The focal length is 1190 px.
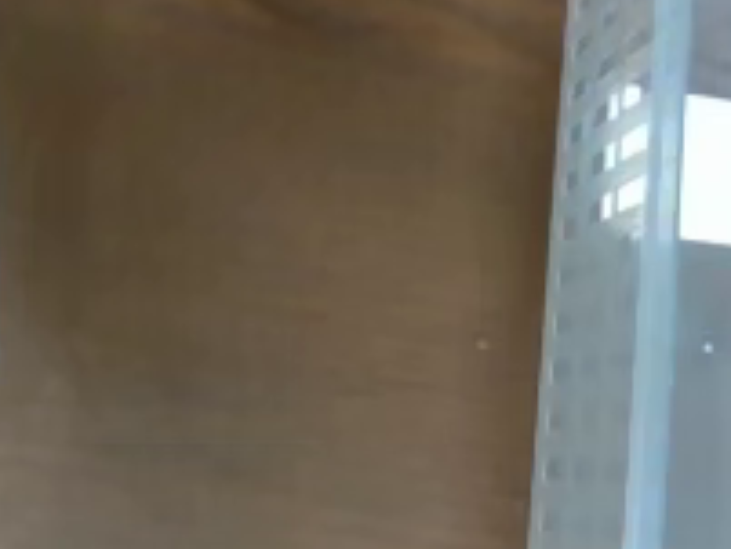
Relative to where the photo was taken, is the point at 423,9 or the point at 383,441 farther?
the point at 423,9

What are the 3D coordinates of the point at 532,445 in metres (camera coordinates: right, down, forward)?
(0.048, 0.049, 0.340)

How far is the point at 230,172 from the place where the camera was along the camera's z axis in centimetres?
32.9

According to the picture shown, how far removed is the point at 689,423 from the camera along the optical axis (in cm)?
35.0

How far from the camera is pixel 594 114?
322 millimetres

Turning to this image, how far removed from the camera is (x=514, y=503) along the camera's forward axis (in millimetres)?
336

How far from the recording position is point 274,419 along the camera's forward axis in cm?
32.2

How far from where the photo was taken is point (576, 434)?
300 millimetres

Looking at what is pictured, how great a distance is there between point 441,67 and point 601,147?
62mm

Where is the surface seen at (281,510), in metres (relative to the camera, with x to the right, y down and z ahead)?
(-0.023, 0.064, 0.319)

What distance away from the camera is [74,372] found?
1.020 ft

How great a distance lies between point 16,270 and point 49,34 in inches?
2.59

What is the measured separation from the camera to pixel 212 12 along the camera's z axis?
1.097ft

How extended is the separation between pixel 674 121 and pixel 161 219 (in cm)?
13.8

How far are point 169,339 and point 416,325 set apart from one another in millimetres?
70

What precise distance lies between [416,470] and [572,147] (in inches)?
4.01

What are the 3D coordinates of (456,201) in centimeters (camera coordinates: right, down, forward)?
(2.6, -2.1, 34.5)

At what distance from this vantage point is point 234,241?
32.7cm

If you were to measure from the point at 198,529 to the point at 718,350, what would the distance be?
0.162m
